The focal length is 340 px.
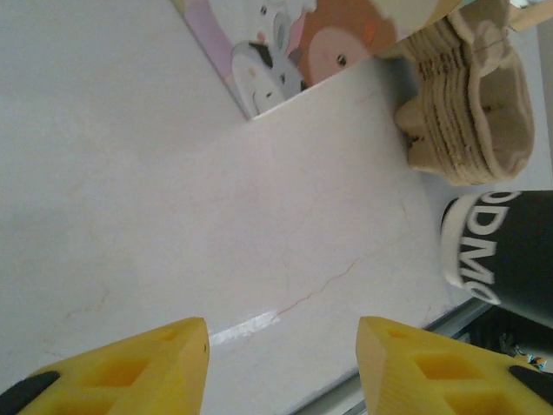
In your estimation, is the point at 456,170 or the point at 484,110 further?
the point at 484,110

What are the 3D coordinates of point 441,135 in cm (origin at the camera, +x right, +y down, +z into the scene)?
(13.2, -5.8, 27.1)

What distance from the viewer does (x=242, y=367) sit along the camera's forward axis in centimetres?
21.7

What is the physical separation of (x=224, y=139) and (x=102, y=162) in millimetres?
74

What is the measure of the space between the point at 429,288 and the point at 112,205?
30.1 centimetres

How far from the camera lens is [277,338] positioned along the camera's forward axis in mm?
233

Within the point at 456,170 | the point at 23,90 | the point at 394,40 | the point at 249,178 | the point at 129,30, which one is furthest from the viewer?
the point at 456,170

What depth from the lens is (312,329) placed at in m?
0.25

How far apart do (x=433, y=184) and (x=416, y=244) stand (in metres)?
0.07

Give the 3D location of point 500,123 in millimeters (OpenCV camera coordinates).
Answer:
(204, -76, 308)

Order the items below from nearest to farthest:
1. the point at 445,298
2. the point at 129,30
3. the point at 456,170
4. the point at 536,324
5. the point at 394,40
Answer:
the point at 394,40
the point at 129,30
the point at 456,170
the point at 445,298
the point at 536,324

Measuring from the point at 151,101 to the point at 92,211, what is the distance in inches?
2.72

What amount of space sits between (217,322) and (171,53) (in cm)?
16.3

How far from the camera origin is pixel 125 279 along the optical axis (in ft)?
0.59

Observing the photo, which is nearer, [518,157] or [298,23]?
[298,23]

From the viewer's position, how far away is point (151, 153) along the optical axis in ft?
0.63

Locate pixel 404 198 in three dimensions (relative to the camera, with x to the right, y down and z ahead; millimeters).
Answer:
(122, -8, 325)

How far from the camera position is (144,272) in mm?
185

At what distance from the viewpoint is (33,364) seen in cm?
15.5

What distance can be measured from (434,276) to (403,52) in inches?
8.54

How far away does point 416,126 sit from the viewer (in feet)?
0.98

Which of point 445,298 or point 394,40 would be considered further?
point 445,298

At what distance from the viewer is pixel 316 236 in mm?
258
